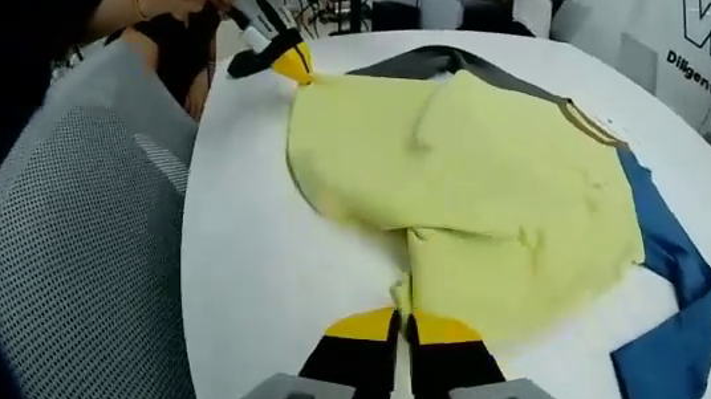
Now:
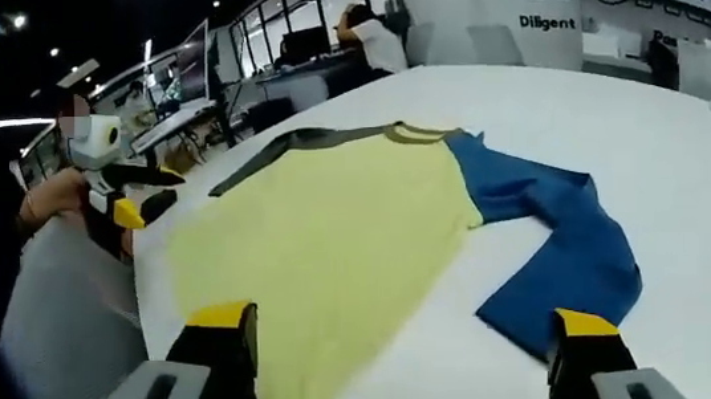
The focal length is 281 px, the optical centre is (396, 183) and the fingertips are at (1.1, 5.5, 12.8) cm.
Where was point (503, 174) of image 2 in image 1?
[663, 225]
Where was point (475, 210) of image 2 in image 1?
[641, 245]
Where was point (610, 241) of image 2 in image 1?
[705, 351]
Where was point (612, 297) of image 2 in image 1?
[682, 397]
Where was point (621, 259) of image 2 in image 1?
[703, 372]
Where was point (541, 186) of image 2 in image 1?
[687, 262]
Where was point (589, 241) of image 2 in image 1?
[694, 340]
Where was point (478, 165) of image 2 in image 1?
[646, 199]
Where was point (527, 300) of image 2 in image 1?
[643, 364]
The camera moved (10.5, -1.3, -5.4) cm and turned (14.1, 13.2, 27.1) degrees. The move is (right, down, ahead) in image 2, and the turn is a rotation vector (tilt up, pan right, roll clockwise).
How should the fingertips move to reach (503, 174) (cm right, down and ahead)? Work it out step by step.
Match in image 1: (663, 225)
Lens distortion: too large to triangulate
Depth ≈ 30.0 cm
Right of the camera ≈ 12.0 cm
Down from the camera ≈ -1.1 cm
Offset = (right, down, depth) − fingertips = (12.0, -1.1, 30.0) − (1.1, 5.5, 12.8) = (10.9, -6.6, 17.2) cm
Would the fingertips close on that exact spot? no
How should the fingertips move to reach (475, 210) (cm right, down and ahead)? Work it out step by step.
Match in image 1: (641, 245)
Lens distortion: too large to triangulate
Depth ≈ 26.1 cm
Right of the camera ≈ 7.6 cm
Down from the camera ≈ 2.5 cm
Offset = (right, down, depth) − fingertips = (7.6, 2.5, 26.1) − (1.1, 5.5, 12.8) = (6.5, -3.0, 13.3) cm
Would the fingertips close on that exact spot? no
